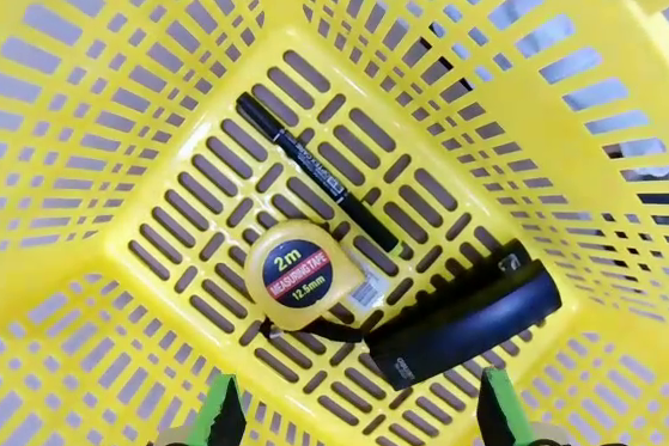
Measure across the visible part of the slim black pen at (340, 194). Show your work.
Actual size ≈ 12.7 cm
Opposite edges: (239, 98), (395, 246)
Size in pixels = √((395 − 239)² + (246 − 98)²) = 215 px
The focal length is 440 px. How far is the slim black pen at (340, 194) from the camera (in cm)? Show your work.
Distance = focal length × actual size / size in pixels = 440 × 12.7 / 215 = 26.0 cm
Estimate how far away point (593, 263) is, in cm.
22.1
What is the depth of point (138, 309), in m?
0.24
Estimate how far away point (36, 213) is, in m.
0.15
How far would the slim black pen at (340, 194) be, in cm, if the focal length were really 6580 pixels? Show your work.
Distance = focal length × actual size / size in pixels = 6580 × 12.7 / 215 = 388.7 cm
